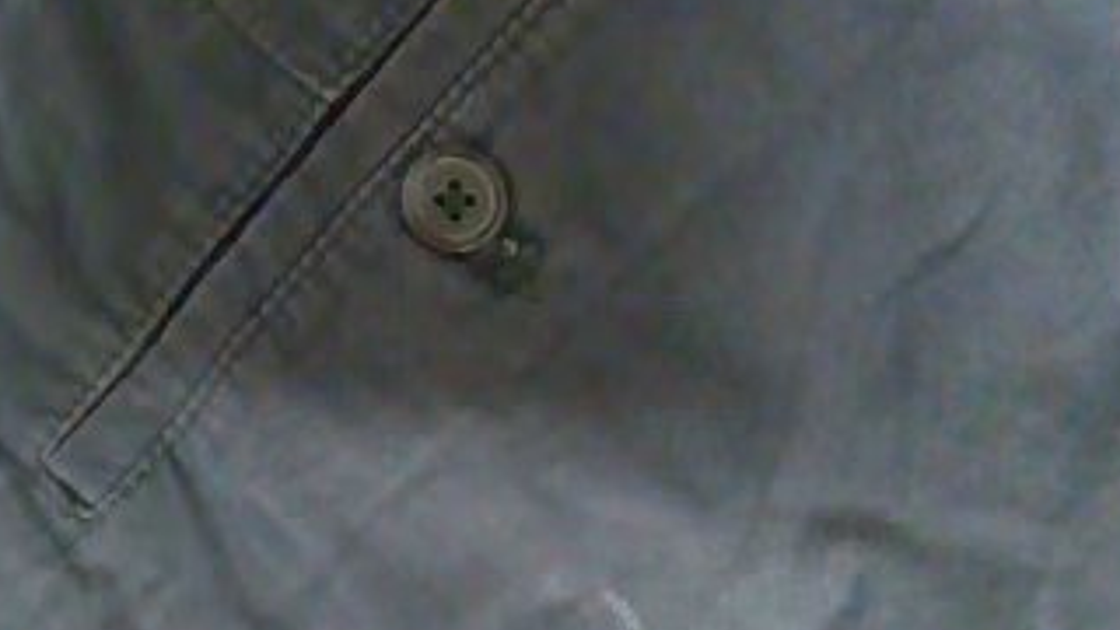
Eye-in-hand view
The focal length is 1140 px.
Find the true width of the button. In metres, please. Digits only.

0.015

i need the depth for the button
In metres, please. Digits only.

0.165

